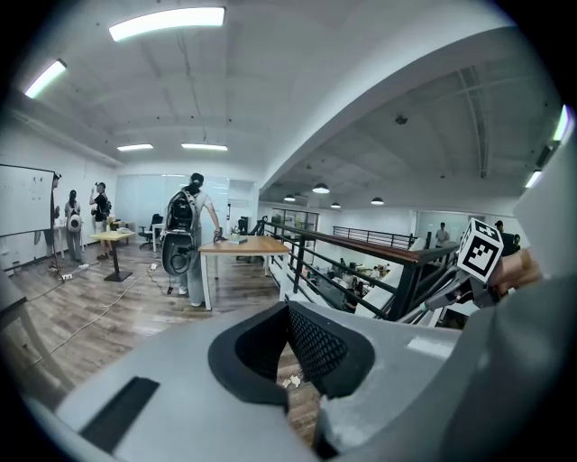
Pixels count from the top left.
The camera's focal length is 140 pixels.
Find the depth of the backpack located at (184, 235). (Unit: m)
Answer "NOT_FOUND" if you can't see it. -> 1.21
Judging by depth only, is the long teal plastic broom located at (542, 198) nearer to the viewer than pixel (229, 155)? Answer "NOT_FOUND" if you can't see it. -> NOT_FOUND
